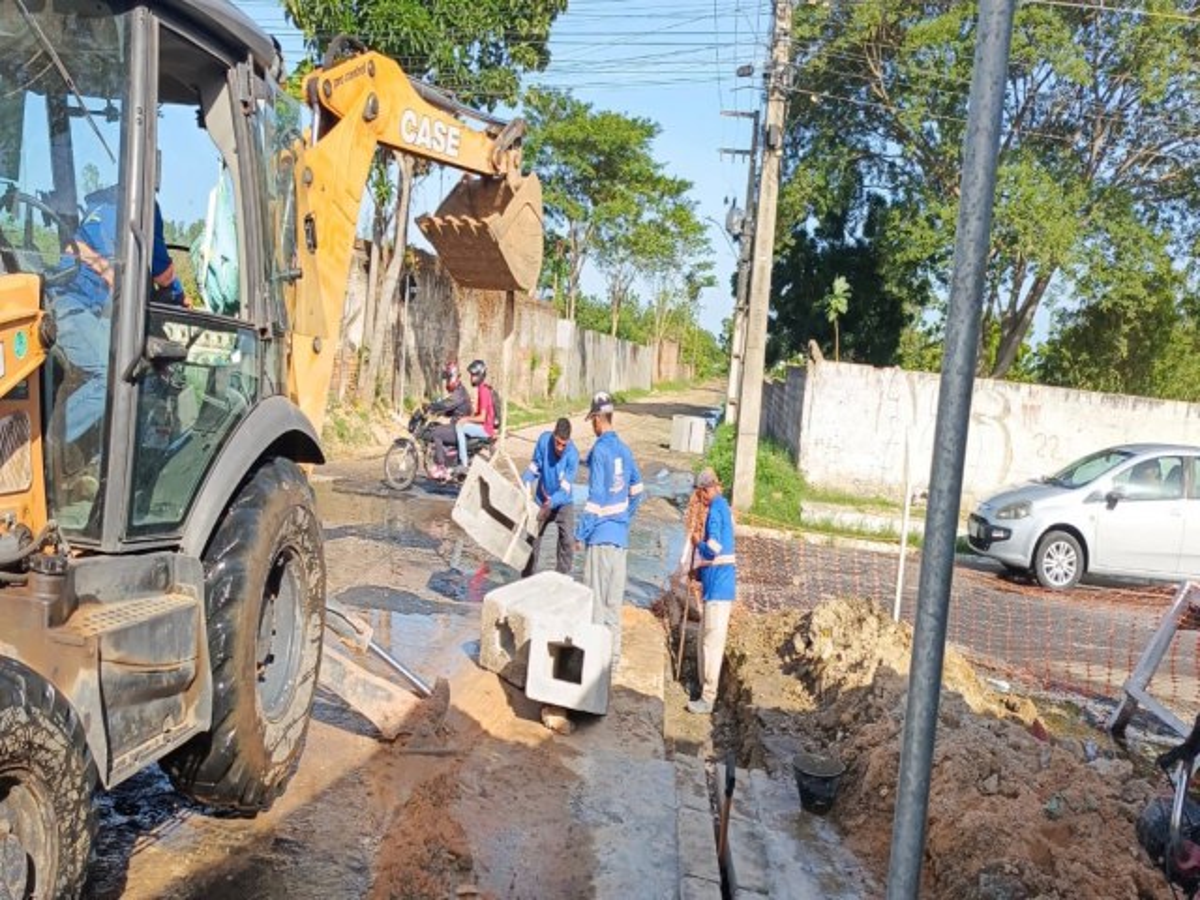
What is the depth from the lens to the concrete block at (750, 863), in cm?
475.4
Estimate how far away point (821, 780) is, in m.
5.566
